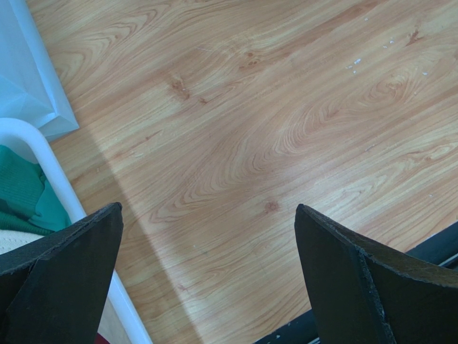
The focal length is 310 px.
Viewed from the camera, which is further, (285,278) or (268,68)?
(268,68)

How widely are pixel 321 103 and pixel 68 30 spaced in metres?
0.311

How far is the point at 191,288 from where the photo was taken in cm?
33.2

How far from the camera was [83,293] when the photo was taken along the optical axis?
10.0 centimetres

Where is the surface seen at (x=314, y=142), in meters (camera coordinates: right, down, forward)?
(0.096, -0.034, 0.359)

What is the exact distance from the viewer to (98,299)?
0.114 m

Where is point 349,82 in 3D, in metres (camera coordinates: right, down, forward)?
(0.140, -0.104, 0.370)

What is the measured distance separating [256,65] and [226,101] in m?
0.056

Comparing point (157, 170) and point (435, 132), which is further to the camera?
point (435, 132)

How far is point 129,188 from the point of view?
1.117ft

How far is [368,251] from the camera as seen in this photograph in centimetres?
9.0

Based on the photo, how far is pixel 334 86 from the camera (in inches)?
14.49

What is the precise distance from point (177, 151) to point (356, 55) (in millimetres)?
239

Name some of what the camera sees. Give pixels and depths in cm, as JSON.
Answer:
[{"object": "white basket", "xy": [53, 168], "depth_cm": 23.3}]

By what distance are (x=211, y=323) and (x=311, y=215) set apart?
0.253 meters

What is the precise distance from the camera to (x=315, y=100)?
0.365 metres

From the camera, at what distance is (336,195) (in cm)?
35.3
